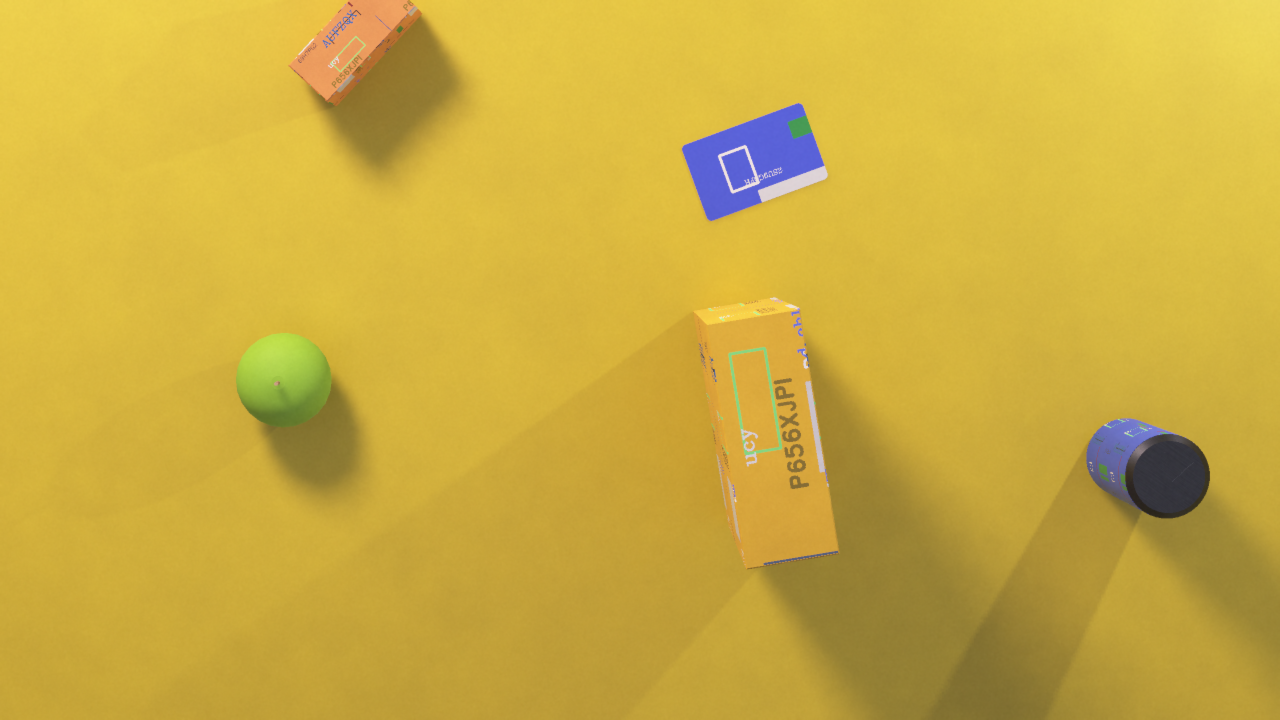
Quick one: depth of the card at (754,162)? Answer in feet. 5.4
Quick one: depth of the box at (766,432)? Answer in feet. 4.7
Quick one: depth of the point at (357,42)? Answer in feet. 5.2
Quick one: depth of the can at (1148,467)? Answer in feet. 5.0
Quick one: depth of the point at (1126,443)? Answer in feet. 5.1
Quick one: depth of the point at (377,57)? Answer in feet. 5.3
Distance from the box at (766,432) to the card at (754,162)? Answer in feet. 0.9
How far does the camera sit from the point at (1197,43)? Answer in feet. 5.4
